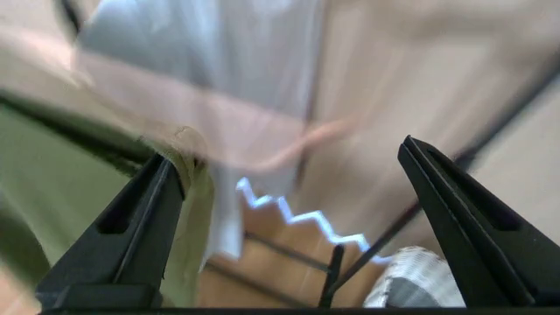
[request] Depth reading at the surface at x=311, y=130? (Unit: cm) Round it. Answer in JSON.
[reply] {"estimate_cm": 76}
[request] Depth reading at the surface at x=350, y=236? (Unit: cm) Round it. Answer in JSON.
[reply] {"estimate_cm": 112}
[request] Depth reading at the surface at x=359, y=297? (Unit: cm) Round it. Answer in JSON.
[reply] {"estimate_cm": 99}
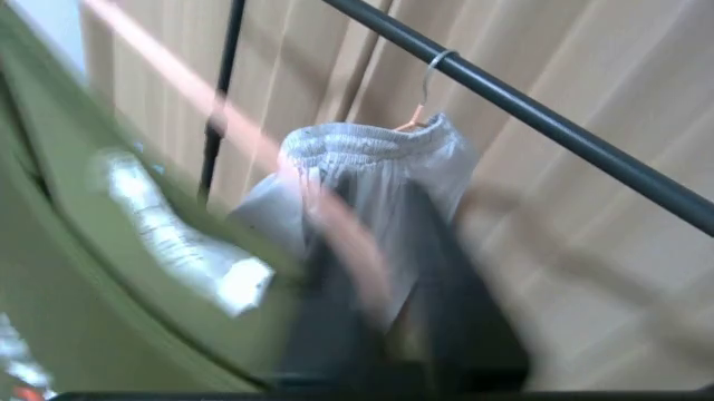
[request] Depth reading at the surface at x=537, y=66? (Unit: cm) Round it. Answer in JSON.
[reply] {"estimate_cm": 46}
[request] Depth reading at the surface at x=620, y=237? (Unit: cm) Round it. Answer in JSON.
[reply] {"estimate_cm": 49}
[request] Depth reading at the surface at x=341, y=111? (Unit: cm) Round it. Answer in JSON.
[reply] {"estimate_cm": 71}
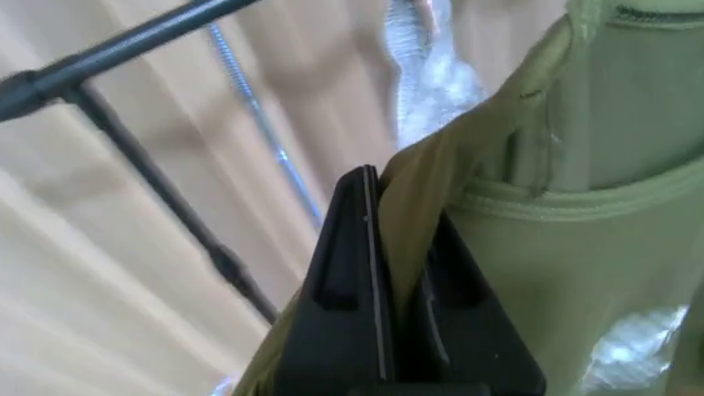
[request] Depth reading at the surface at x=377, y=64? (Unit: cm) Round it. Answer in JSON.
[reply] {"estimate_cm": 69}
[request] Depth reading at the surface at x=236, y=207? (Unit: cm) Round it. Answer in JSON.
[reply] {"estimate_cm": 81}
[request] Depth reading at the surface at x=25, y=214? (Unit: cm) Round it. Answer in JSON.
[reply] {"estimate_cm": 71}
